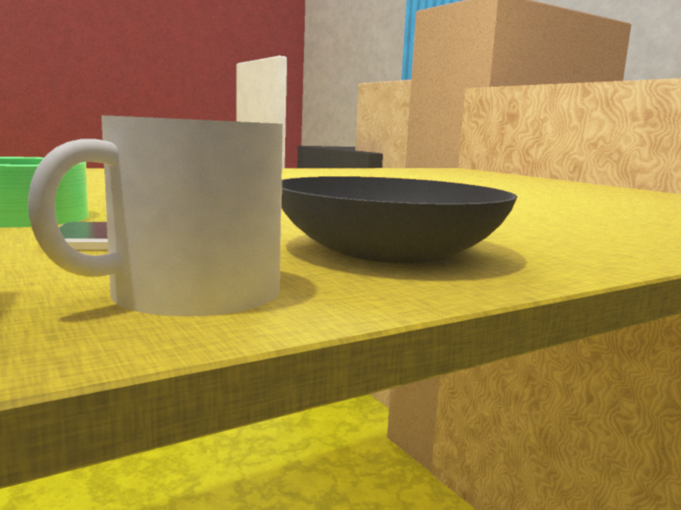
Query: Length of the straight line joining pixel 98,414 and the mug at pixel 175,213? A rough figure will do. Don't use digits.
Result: nine centimetres
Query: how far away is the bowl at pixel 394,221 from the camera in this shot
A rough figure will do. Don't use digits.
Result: thirty-three centimetres
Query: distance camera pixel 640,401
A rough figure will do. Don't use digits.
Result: one hundred seven centimetres
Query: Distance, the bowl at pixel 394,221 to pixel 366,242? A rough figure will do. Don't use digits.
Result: three centimetres
